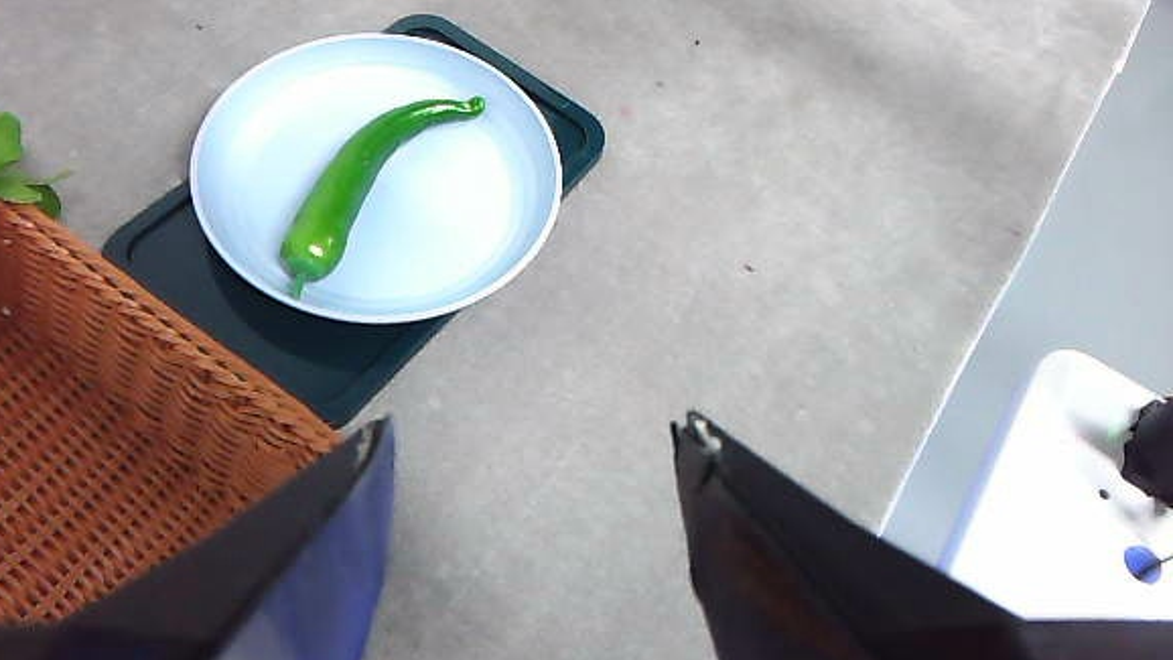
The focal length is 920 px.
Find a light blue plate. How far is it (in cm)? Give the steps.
Position in the image: (463, 206)
Endpoints: (191, 178), (559, 178)
Size in the image = 559 - 191 = 368 px
Real size ≈ 20.1 cm
Depth = focal length * real size / size in the image = 920 * 20.1 / 368 = 50.2 cm
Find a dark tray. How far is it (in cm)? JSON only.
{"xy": [331, 364], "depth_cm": 46.8}
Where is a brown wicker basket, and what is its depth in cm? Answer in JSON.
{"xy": [70, 435], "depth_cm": 42.3}
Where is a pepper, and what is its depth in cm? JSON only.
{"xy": [313, 246], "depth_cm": 47.9}
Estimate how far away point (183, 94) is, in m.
0.556
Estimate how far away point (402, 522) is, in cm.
43.4
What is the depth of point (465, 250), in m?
0.516
